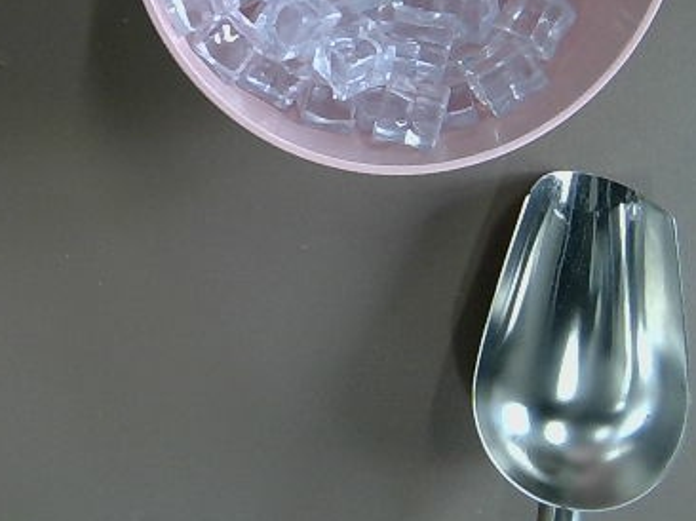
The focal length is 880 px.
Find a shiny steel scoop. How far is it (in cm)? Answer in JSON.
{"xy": [582, 392], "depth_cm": 40.4}
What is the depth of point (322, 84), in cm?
34.7
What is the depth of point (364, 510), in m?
0.44
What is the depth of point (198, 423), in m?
0.43
